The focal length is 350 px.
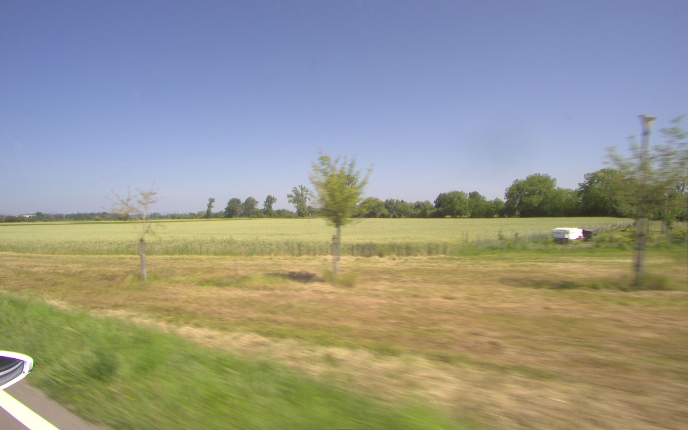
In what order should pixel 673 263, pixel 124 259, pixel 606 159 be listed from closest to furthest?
pixel 606 159, pixel 673 263, pixel 124 259

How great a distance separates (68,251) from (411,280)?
73.0ft

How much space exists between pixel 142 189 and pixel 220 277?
13.9 ft

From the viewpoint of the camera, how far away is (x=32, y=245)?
24.0 meters

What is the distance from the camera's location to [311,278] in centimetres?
1195

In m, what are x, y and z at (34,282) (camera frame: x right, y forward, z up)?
(-11.19, 12.70, -2.13)

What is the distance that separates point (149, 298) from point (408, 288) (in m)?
7.02

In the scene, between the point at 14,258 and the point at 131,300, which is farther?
the point at 14,258

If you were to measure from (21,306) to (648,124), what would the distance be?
554 inches

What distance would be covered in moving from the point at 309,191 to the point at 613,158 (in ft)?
27.6

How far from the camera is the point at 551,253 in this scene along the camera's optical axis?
19030mm

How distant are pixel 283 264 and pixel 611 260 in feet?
51.0

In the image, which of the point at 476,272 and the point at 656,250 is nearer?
the point at 476,272

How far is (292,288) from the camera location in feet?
33.6

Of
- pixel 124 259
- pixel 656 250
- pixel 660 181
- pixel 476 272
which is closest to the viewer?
pixel 660 181

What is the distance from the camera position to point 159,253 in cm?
2060

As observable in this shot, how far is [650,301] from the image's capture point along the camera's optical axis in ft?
25.6

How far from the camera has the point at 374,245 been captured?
1899 centimetres

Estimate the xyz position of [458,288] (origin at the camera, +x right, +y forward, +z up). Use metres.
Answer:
(3.29, 10.18, -1.85)

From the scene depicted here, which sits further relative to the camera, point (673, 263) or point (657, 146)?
point (673, 263)

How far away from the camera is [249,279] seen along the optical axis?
37.7 ft

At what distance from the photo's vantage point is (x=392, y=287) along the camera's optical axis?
33.7 ft

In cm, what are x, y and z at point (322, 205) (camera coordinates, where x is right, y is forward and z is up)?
(-73, 1152, 50)
